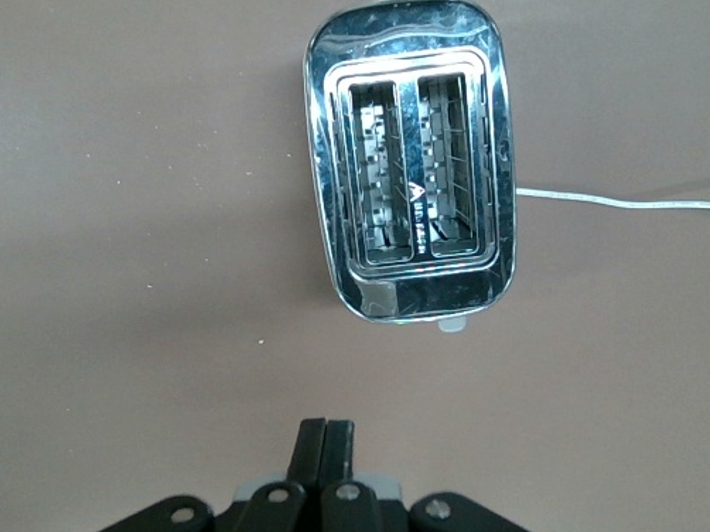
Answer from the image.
Give an estimate of the distance between the toaster at (409,290) and the spot at (170,392). about 37 cm
93 cm: is the toaster at (409,290) farther than that from the camera? Write 1 for yes and 0 for no. 0
Can you tell how far the spot at (580,188) is from the camera? about 60 cm
